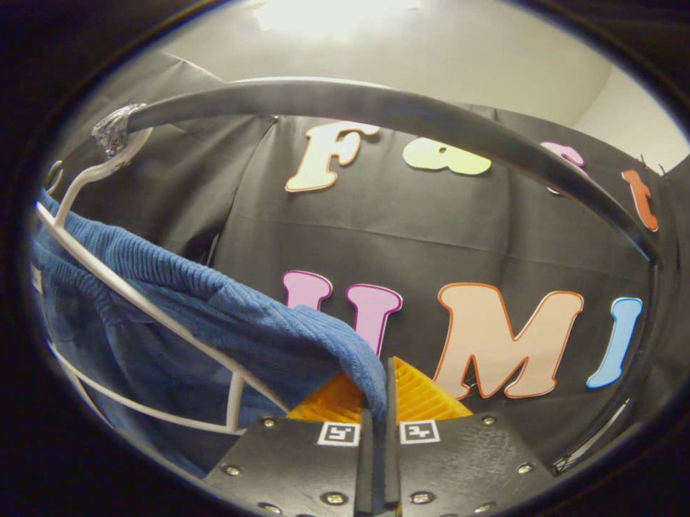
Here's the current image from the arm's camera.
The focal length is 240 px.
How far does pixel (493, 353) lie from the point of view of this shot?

Roughly 13.5in.

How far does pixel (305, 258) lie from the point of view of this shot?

Roughly 21.4in.

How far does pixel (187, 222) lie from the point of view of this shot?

Roughly 21.7in.

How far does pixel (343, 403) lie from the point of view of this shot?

Roughly 3.4in.

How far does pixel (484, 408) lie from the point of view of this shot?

Roughly 12.6in.

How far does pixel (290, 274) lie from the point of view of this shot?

Roughly 21.4in.

